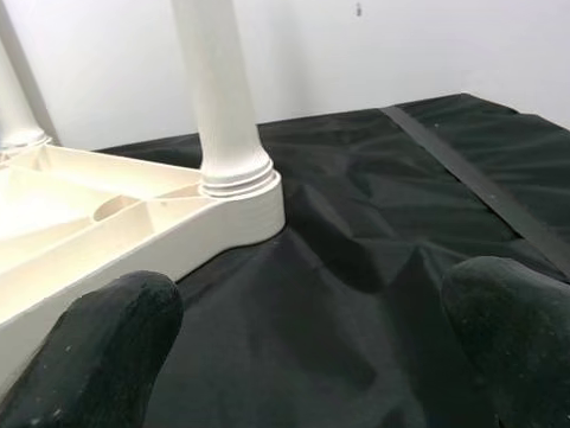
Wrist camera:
1. Which of these two is further from the camera: the spot at [431, 280], the spot at [216, 369]?
the spot at [431, 280]
2. What is the Euclidean distance between the spot at [216, 369] and the spot at [531, 174]? A rough figure will do.
26 centimeters
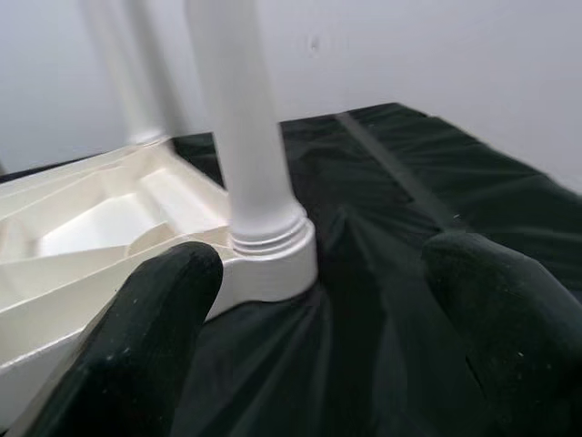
3. Which of these two is further from the camera: the spot at [215, 61], the spot at [374, 206]?
the spot at [374, 206]
4. What is the Euclidean distance between the spot at [356, 103] and the spot at [366, 287]? A rough figure will do.
46 centimeters
